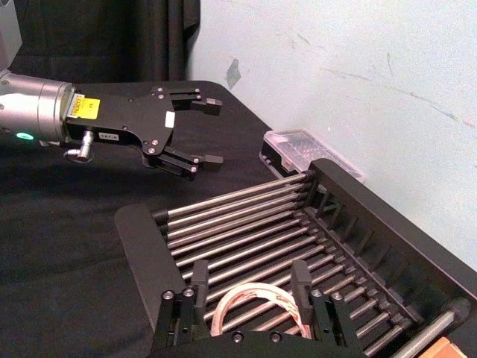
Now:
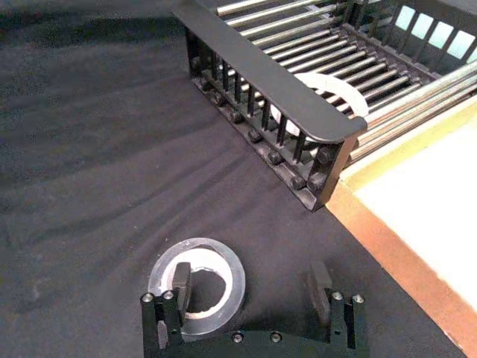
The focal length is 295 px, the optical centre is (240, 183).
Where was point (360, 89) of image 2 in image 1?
hidden
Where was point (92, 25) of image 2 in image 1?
[51, 170]
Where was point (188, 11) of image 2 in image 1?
[130, 226]
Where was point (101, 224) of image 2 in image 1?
out of view
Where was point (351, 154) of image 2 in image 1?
out of view
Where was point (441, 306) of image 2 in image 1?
out of view
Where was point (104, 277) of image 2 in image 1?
out of view
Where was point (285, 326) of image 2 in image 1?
out of view
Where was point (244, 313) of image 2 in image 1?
out of view
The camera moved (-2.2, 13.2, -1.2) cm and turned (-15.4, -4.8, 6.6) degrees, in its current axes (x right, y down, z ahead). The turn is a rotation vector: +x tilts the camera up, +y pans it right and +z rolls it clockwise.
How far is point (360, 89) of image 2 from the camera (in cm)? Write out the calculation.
In image 1: hidden, so can't triangulate
Depth ≈ 32.3 cm
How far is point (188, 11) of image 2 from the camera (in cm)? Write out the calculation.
In image 1: (130, 226)
Lens distortion: small
Corrected for the turn = (130, 226) rotated by (15.4, 4.8, -6.6) degrees = (159, 157)
Shift in y = 157 − 11 = 146 px
Pixels from centre = 157 − 183 = -26 px
Depth = (focal length × move down − pixels from centre × move ahead) ÷ shift = (295 × 13.2 − (-26) × (-1.2)) ÷ 146 = (3894 − 31.2) ÷ 146 = 3862.8 ÷ 146 = 26.5 cm
